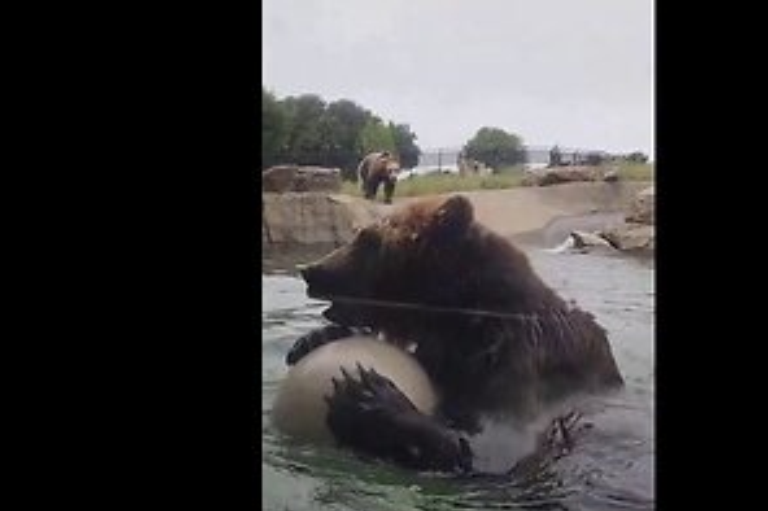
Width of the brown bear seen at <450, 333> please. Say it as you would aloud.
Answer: seventy centimetres
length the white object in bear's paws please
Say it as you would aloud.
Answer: forty centimetres
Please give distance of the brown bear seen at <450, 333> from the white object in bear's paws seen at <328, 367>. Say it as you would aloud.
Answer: thirty-three centimetres
